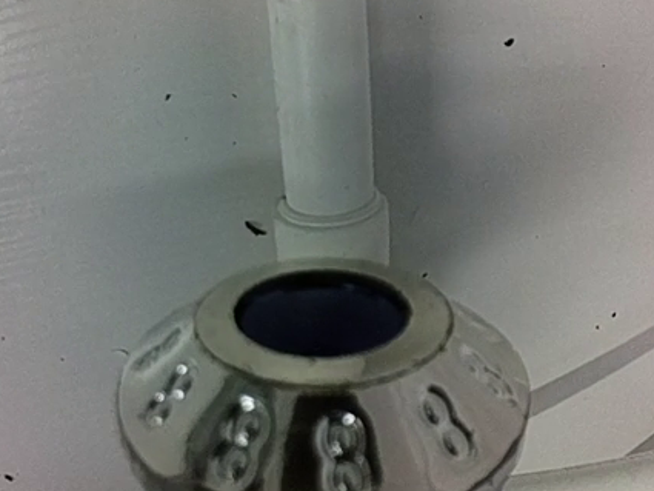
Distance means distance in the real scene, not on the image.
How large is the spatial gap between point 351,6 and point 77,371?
5.52 inches

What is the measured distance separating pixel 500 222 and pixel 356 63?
108 mm

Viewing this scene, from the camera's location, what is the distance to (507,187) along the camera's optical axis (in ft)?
0.67

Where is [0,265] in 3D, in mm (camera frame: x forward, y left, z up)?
(135, 95, -7)

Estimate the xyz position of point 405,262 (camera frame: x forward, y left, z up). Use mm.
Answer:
(197, -29, -6)

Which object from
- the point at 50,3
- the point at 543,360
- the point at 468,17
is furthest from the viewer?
the point at 543,360

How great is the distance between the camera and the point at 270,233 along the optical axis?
0.552 feet

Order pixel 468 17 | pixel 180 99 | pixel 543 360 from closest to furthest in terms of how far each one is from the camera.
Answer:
pixel 180 99 < pixel 468 17 < pixel 543 360

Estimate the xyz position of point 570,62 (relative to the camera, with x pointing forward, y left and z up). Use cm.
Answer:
(19.1, -9.9, 7.3)

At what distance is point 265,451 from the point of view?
0.236 ft

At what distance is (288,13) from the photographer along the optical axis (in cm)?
12.6

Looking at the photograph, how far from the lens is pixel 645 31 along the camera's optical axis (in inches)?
8.00

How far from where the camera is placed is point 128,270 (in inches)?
6.03

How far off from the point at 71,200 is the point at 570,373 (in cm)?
28.4

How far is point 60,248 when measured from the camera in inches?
5.55

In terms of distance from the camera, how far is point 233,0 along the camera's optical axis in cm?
13.2

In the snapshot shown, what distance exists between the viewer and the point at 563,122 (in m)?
0.20

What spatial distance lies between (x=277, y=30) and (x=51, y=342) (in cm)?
11.7

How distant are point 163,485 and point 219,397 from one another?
0.02 m

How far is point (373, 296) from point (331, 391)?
3.5 cm

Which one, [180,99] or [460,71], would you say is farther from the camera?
[460,71]

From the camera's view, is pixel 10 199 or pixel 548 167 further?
pixel 548 167

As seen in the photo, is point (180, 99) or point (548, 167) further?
point (548, 167)
